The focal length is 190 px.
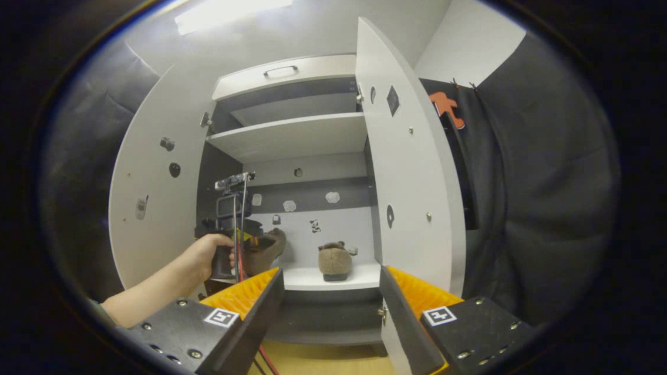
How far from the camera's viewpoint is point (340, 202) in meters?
0.666

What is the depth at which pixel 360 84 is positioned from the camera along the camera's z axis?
429 mm

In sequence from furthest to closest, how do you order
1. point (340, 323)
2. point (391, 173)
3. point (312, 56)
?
point (312, 56) → point (340, 323) → point (391, 173)

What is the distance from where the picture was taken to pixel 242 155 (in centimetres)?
65.3

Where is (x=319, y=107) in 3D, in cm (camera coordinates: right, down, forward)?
(-5.4, -34.8, 66.2)

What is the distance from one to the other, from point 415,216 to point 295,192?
21.74 inches

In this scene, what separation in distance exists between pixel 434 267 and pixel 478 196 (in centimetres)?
85.8

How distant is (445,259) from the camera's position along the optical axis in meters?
0.125

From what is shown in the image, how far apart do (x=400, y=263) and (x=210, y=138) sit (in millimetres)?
617

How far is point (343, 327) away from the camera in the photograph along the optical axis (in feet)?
1.298

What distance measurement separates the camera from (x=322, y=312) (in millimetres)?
498

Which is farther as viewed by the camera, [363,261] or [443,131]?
[363,261]

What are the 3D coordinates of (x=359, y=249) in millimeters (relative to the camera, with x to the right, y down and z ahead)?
(90, 246, 621)

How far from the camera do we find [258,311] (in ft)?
0.251

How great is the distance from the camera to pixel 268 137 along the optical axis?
0.546m

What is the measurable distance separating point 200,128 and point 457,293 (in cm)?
67.2

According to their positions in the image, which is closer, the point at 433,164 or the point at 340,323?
the point at 433,164

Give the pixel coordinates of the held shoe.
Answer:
(267, 253)

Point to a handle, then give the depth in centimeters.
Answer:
(280, 71), 51.0 centimeters
